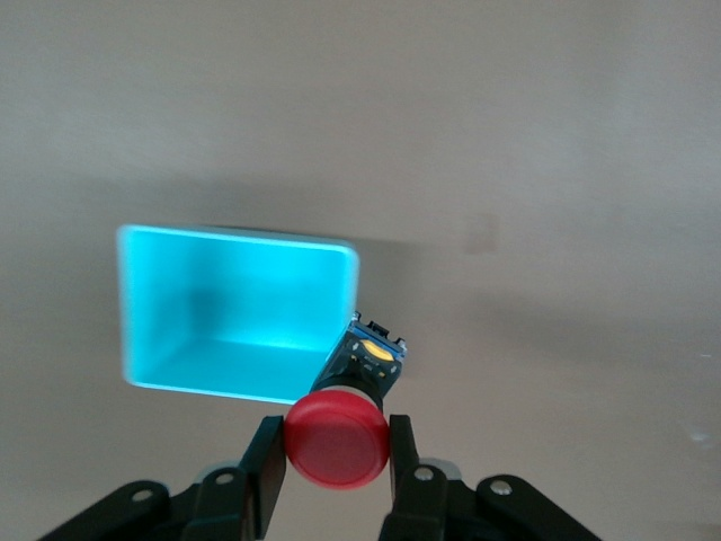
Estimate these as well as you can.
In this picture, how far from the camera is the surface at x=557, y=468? 366 mm
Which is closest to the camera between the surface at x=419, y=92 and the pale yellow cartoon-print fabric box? not found
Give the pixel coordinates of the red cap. x=336, y=441
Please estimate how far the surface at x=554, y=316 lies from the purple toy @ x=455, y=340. no purple toy in this image
